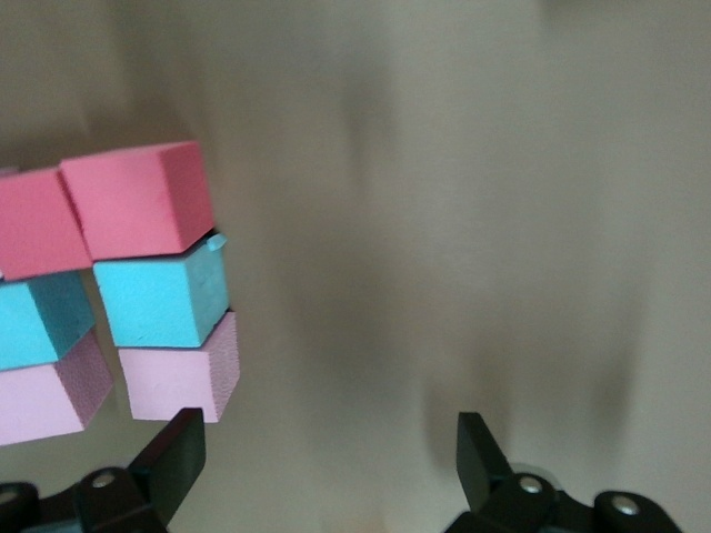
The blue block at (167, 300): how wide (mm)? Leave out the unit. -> 81
